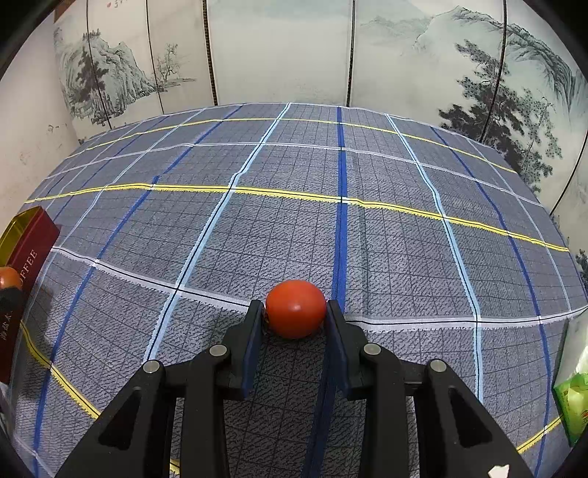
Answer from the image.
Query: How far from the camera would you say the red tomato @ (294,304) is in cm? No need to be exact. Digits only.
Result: 10
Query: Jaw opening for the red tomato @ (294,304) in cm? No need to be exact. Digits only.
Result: 3
